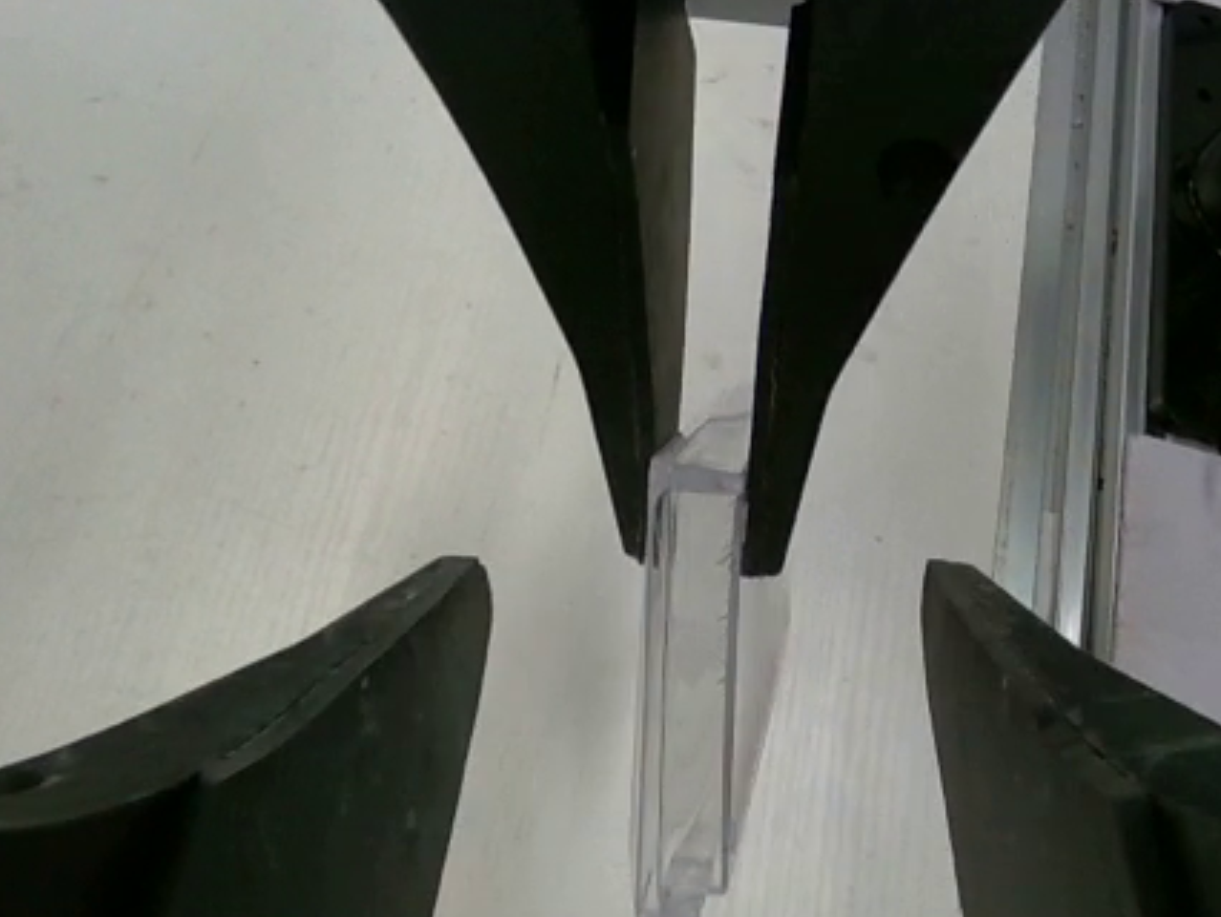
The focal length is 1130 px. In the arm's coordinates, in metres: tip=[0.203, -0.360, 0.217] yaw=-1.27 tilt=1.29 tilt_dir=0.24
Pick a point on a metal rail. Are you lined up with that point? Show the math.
Metal rail: at (1064, 336)
Where the gripper would land if lowered straight down: (700, 587)
Gap right in the picture ≈ 0.165 m
Gap up in the picture ≈ 0.161 m
Picture right, in the arm's axes = (cos(yaw), sin(yaw)) = (cos(-1.27), sin(-1.27)) = (0.296, -0.955)
Picture up, in the arm's axes = (-sin(yaw), cos(yaw)) = (0.955, 0.296)
Move = gap right * picture right + gap up * picture up = 0.165 * (0.296, -0.955) + 0.161 * (0.955, 0.296) = (0.203, -0.110) m
Goal = tip + move = (0.203, -0.360) + (0.203, -0.110) = (0.406, -0.470) m
Length of the move = sqrt(0.203^2 + (-0.110)^2) = 0.231 m
Lined up (within 0.02 m)? 0.231 >= 0.02, so no
